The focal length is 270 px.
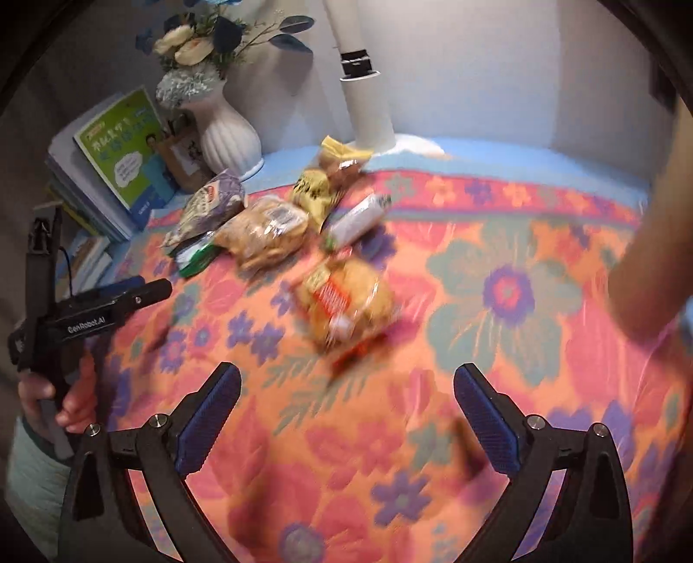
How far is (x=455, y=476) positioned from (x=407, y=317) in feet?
0.346

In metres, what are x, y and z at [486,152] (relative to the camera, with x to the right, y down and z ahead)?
(0.186, -0.179, 0.277)

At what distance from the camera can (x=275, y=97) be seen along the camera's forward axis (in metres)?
0.326

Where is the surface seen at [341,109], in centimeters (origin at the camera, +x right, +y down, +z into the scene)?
(-0.3, -26.6, 32.8)

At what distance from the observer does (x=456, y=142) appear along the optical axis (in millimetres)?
304

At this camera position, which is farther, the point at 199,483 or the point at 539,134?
the point at 539,134

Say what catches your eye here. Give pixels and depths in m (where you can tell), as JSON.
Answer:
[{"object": "tan cylinder", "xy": [650, 225]}, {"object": "red-labelled pastry pack", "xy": [347, 303], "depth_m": 0.153}]

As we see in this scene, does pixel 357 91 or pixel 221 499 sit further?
pixel 357 91

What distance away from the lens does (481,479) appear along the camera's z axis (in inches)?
4.00

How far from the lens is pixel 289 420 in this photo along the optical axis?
0.488ft

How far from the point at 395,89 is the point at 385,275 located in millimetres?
271

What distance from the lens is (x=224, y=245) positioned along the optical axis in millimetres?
238

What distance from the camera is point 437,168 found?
22.3 cm

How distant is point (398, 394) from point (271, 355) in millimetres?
91

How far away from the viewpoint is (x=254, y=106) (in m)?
0.343

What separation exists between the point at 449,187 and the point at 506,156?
0.147 m

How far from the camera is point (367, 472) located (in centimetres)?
12.1

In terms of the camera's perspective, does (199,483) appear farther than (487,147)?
No
